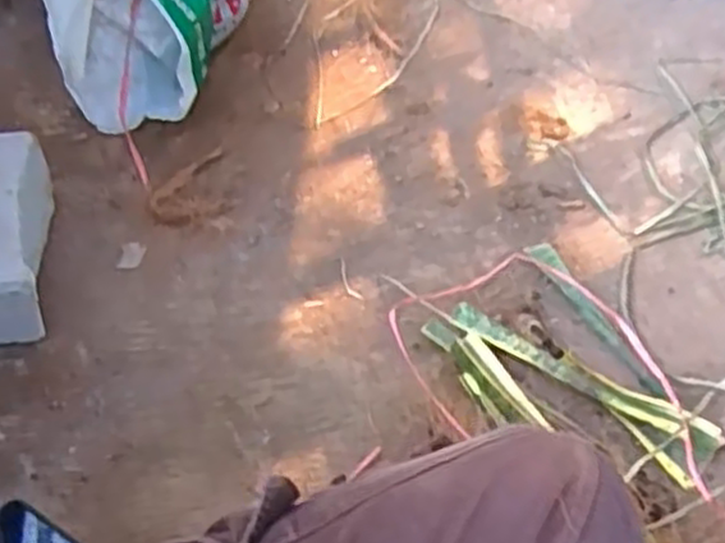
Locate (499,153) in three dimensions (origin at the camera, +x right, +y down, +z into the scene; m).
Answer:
(0.155, -0.134, 0.994)

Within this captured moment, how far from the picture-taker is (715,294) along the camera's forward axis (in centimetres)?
88.2

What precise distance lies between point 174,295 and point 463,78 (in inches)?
17.52

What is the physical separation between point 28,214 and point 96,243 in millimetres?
86

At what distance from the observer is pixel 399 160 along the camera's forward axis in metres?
0.99

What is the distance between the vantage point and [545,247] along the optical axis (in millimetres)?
917

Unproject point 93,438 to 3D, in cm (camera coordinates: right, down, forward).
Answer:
(-24.8, 15.5, 79.4)

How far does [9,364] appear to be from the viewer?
0.84m

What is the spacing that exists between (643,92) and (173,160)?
0.56 m

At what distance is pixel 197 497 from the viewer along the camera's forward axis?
769 mm

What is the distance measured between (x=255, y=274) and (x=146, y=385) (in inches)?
6.36

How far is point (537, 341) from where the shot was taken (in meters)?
0.83

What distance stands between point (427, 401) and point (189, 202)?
0.34m

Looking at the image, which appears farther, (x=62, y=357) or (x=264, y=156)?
(x=264, y=156)

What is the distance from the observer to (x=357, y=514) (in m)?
0.56

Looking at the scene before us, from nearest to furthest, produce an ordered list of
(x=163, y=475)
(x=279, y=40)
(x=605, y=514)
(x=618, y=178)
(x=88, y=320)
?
(x=605, y=514)
(x=163, y=475)
(x=88, y=320)
(x=618, y=178)
(x=279, y=40)

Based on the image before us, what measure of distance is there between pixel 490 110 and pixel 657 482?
46.5 cm

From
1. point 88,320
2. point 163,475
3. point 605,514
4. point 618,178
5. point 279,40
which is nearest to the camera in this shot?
point 605,514

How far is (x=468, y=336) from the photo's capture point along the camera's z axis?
32.79 inches

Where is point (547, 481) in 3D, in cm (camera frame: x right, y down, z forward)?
(11.7, 13.2, 56.2)

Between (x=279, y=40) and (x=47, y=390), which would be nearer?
(x=47, y=390)

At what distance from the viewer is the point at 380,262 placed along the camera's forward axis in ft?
2.96
